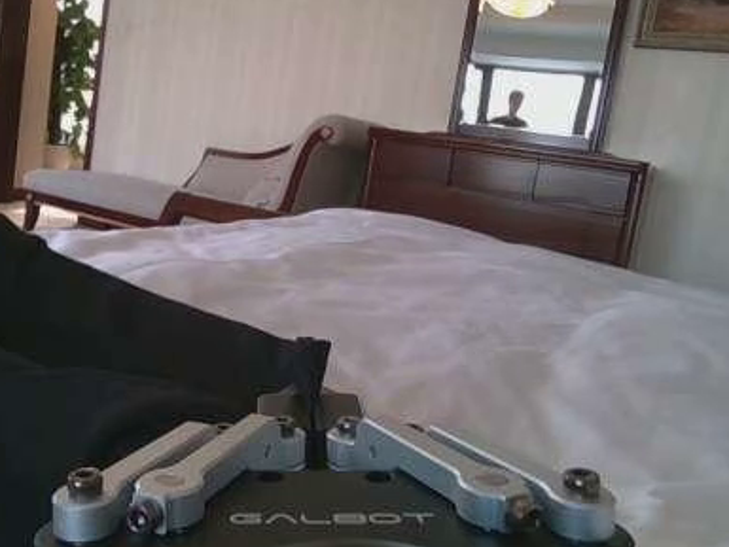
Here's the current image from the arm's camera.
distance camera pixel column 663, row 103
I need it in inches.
132.2 in
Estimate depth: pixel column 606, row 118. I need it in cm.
342.7 cm
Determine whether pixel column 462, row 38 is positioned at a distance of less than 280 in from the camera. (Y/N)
Y
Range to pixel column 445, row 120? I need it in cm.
373.2 cm
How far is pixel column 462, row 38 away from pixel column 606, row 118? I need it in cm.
76.9 cm
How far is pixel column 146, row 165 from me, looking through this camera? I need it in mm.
4491 mm
